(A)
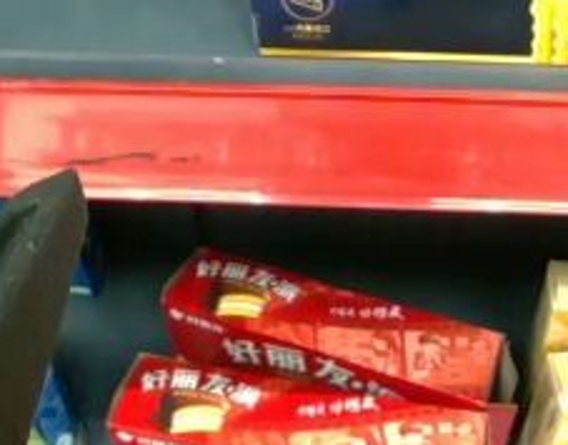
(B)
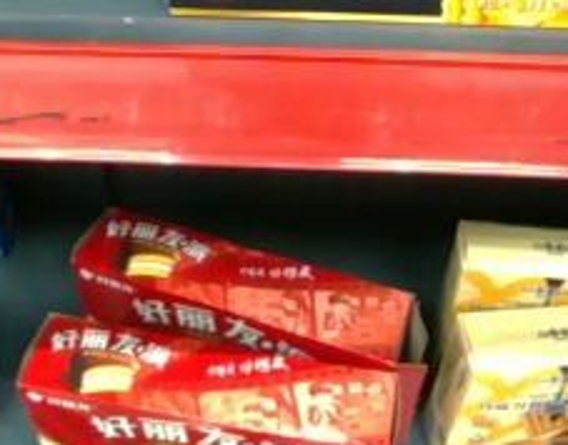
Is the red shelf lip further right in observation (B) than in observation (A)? no
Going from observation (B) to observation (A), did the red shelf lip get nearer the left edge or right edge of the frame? right edge
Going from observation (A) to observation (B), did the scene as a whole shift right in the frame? no
